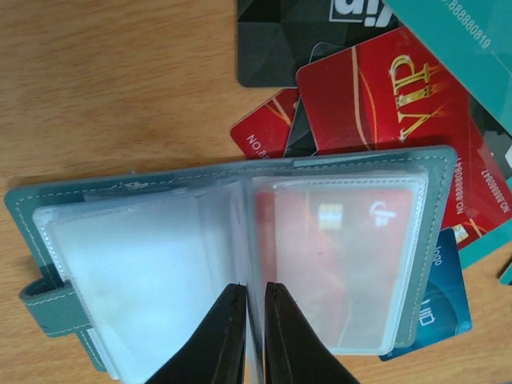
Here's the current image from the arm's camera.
To focus on the red card at column 262, row 134 instead of the thin credit card at column 445, row 315, should a photographer set the lens farther or nearer? Return JSON.
=> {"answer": "nearer"}
Were the thin credit card at column 445, row 315 exchanged with an item placed at the very middle of the picture, in which direction, right or left, would the item be carried? Return JSON.
=> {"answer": "right"}
If you're looking at the red card at column 262, row 134 in the image and want to look at the thin credit card at column 445, row 315 next, which way do you shift your gaze, left or right? Return JSON.
=> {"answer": "right"}
